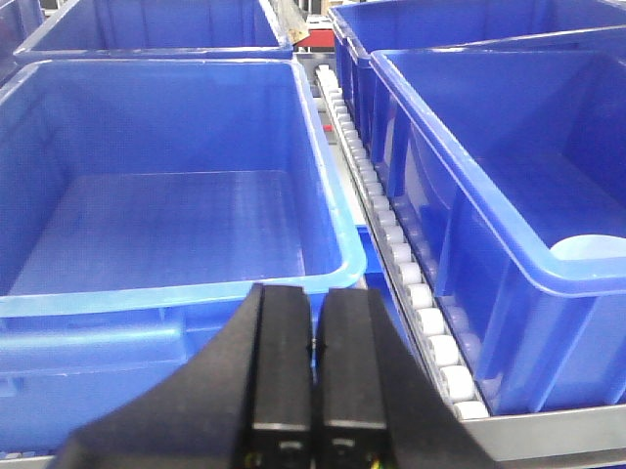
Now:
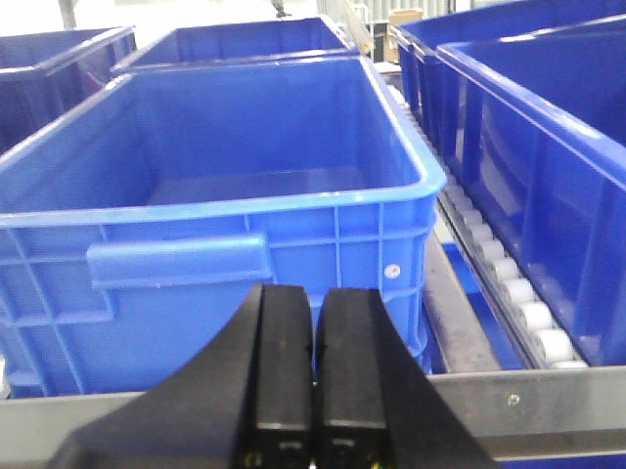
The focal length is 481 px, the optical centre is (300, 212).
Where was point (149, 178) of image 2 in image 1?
[61, 177]
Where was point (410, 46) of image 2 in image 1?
[344, 40]
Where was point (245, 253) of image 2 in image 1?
[160, 344]
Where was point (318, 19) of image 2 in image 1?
out of view
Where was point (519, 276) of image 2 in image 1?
[433, 304]
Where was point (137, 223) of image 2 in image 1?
[39, 316]
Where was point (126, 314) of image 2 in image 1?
[31, 390]
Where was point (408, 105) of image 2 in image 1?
[341, 91]
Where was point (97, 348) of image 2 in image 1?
[1, 418]
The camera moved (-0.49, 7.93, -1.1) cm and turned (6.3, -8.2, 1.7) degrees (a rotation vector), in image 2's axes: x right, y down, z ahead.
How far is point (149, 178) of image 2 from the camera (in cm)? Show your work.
Match in image 1: (61, 177)
Lens distortion: small
Without the rotation = (61, 177) rotated by (-6.3, 8.2, -1.7) degrees = (142, 236)
Disparity in y = 236 - 178 = 58 px
Pixels from centre = 236 - 212 = 24 px
Depth = (focal length · move down - pixels from centre · move ahead) / disparity = (481 · 7.93 - 24 · (-1.1)) / 58 = (3814.33 - (-26.4)) / 58 = 3840.73 / 58 = 66.2 cm
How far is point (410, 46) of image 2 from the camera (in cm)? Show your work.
Match in image 1: (344, 40)
Lens distortion: small
Without the rotation = (344, 40) rotated by (-6.3, 8.2, -1.7) degrees = (408, 92)
Disparity in y = 92 - 46 = 46 px
Pixels from centre = 92 - 212 = -120 px
Depth = (focal length · move down - pixels from centre · move ahead) / disparity = (481 · 7.93 - (-120) · (-1.1)) / 46 = (3814.33 - 132) / 46 = 3682.33 / 46 = 80.1 cm
